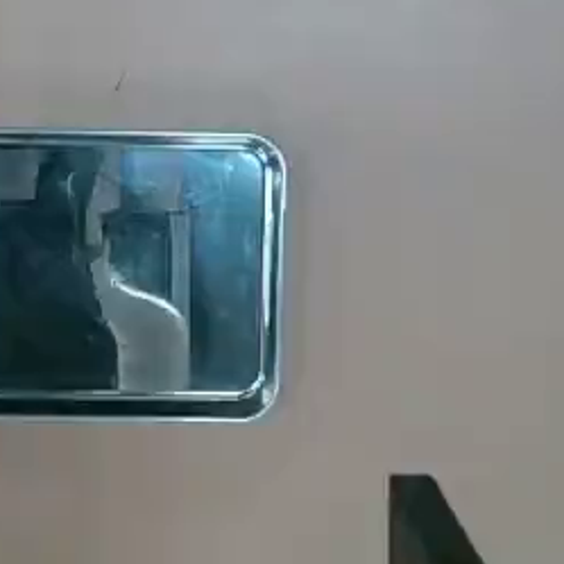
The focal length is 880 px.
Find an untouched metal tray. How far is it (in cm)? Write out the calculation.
Position in the image: (89, 275)
Endpoints: (88, 418), (92, 135)
Apparent size = √((92 - 88)² + (418 - 135)²) = 283 px
Physical size ≈ 20.3 cm
Distance from the camera = focal length × physical size / apparent size = 880 × 20.3 / 283 = 63.1 cm
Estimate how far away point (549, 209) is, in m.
0.622
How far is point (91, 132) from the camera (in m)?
0.607
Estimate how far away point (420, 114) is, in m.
0.615
